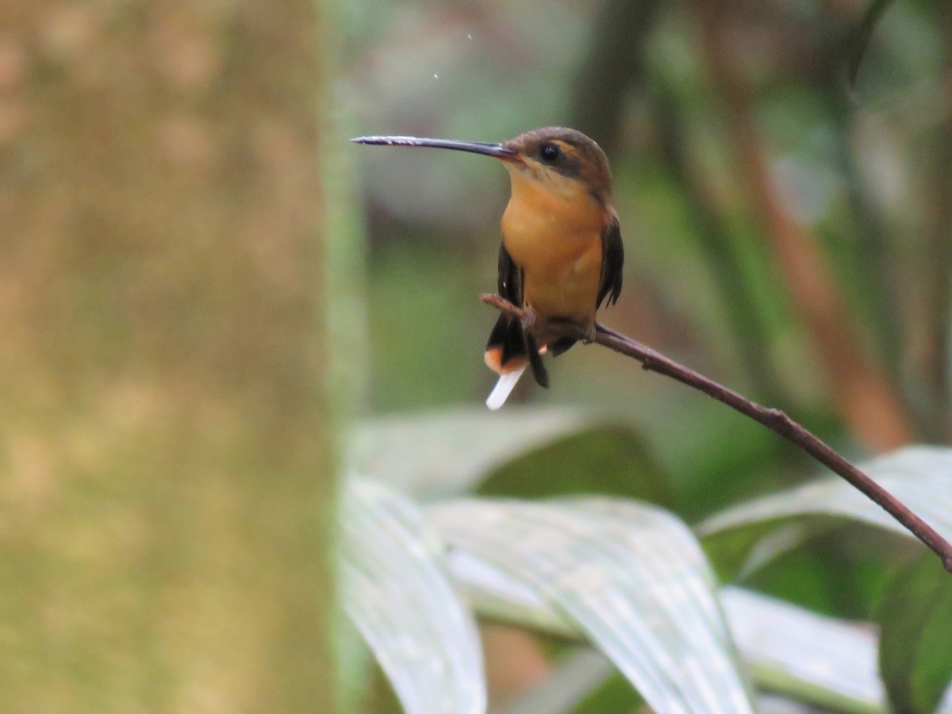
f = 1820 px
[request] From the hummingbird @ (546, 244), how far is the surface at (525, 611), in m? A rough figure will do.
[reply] 0.14 metres
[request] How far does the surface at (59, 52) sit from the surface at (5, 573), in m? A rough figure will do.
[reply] 0.07 metres
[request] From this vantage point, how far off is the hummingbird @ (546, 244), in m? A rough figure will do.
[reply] 0.32 metres
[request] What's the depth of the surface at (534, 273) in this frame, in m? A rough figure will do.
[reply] 0.33 metres
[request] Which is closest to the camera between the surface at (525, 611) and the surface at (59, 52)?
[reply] the surface at (59, 52)
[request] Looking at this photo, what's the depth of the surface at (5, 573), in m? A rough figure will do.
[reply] 0.24 metres
